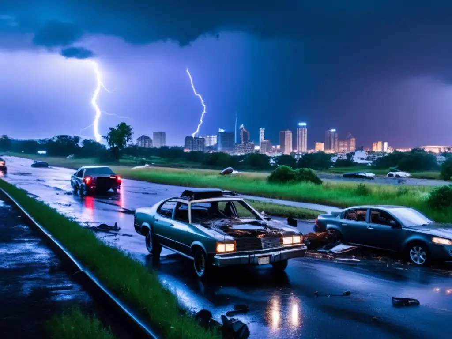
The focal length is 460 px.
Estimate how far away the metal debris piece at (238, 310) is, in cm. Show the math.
Endpoints: (226, 312), (248, 308)
True span ≈ 32.8 cm
Span in the image = √((248 - 226)² + (312 - 308)²) = 22 px
Depth = focal length · true span / span in the image = 460 · 32.8 / 22 = 685.8 cm
